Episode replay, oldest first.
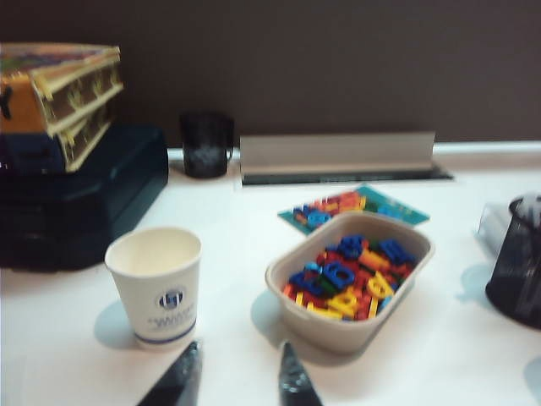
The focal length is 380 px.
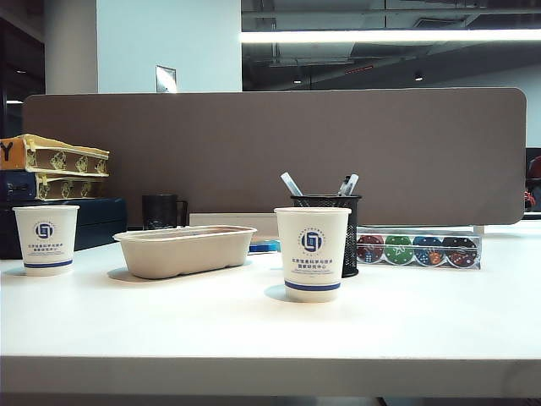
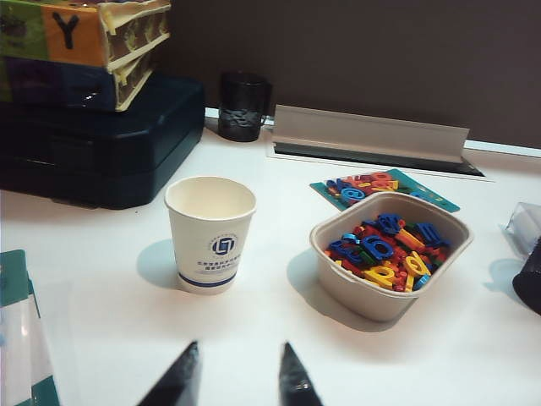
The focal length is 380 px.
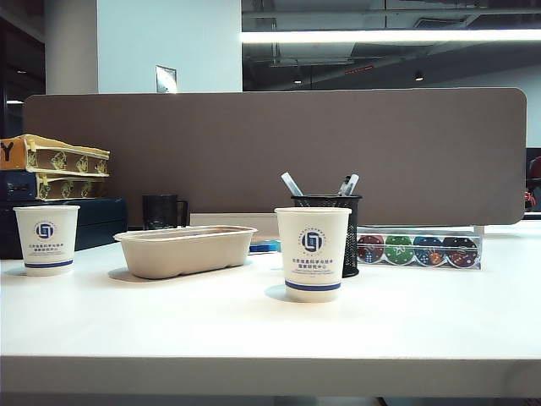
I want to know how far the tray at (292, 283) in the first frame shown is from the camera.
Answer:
36.8 cm
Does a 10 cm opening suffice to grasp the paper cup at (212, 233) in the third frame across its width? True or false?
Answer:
True
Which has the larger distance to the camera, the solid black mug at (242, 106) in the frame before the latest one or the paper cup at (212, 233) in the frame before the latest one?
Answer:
The solid black mug
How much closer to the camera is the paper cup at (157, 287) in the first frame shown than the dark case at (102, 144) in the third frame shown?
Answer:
9.9 cm
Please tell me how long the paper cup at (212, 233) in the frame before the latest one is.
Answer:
10.1 cm
